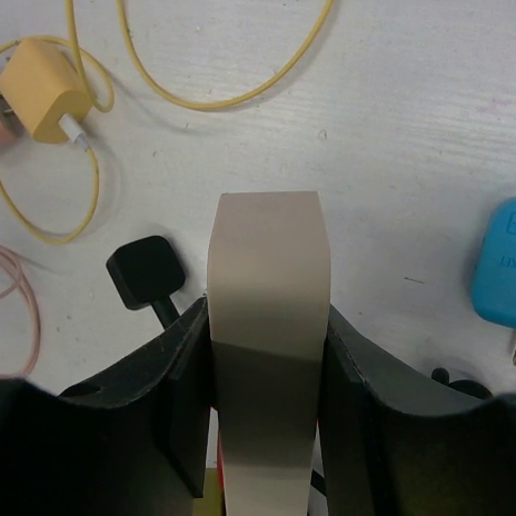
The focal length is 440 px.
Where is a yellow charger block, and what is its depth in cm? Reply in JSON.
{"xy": [40, 82], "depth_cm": 24.3}
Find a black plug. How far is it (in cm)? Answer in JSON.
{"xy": [146, 271], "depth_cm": 24.2}
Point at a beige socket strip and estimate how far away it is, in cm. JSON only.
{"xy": [270, 255], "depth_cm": 9.9}
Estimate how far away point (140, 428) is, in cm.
6.0
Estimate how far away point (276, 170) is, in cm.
22.6
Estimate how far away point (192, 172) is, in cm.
24.5
